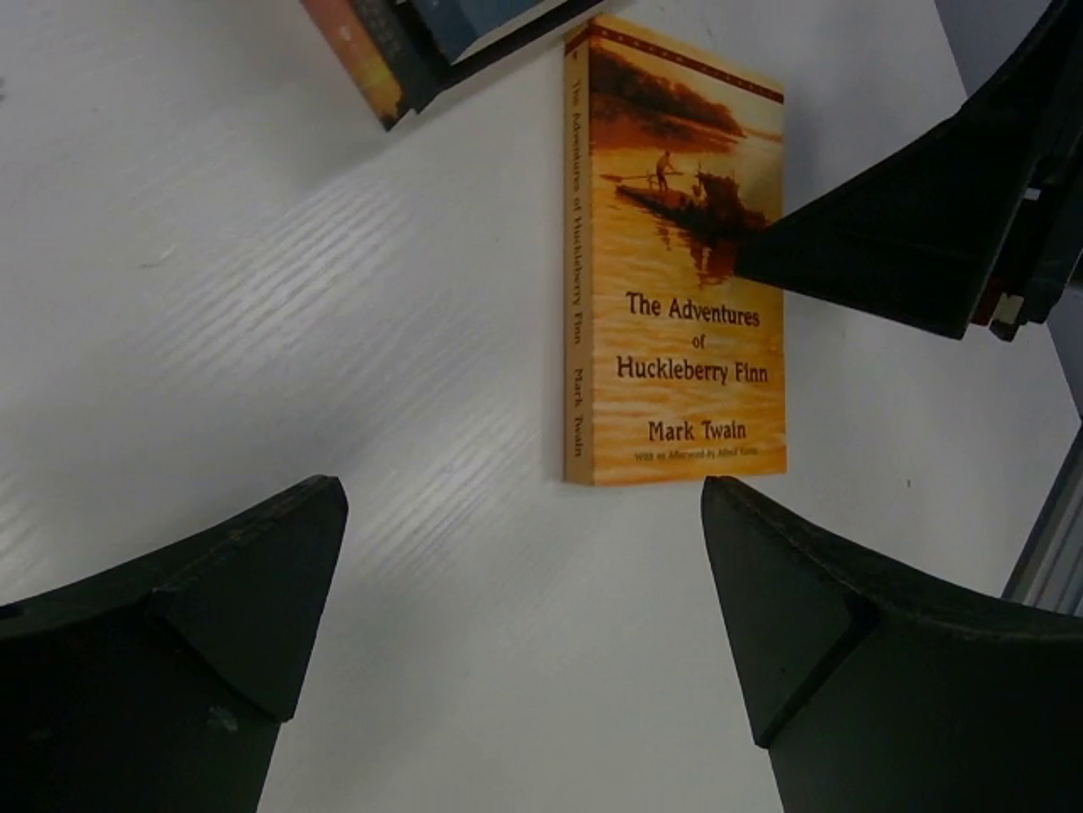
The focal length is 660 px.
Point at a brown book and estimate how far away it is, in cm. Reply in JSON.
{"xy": [674, 359], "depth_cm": 25.8}
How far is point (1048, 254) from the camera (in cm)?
20.8
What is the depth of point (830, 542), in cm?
10.1
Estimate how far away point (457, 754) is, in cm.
22.8
